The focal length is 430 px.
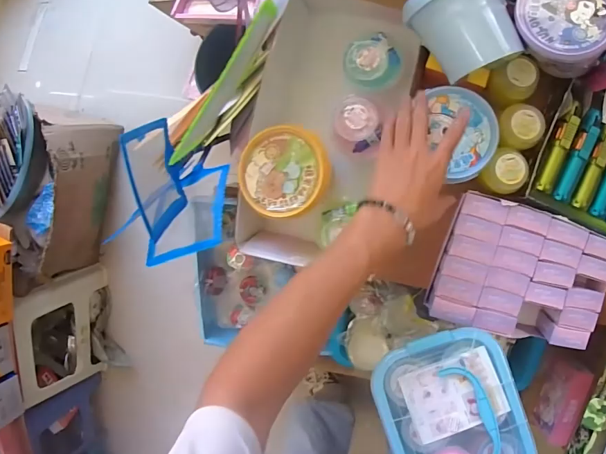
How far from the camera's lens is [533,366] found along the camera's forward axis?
73.9 centimetres

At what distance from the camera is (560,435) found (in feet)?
2.263

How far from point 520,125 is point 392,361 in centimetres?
36.7

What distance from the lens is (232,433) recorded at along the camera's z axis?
0.999 feet

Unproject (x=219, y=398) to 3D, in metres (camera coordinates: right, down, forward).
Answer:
(-0.080, 0.145, 0.350)

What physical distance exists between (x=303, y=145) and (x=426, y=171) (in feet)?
0.615

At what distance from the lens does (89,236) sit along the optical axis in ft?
3.979

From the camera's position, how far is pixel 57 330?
124.0cm

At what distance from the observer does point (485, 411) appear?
1.570 feet

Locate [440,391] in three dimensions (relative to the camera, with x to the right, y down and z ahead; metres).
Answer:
(0.173, 0.217, 0.508)

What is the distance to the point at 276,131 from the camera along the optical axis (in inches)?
23.50

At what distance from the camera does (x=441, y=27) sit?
0.458 m

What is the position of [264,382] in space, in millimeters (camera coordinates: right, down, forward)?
(-39, 132, 356)

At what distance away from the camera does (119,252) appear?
1.286 m
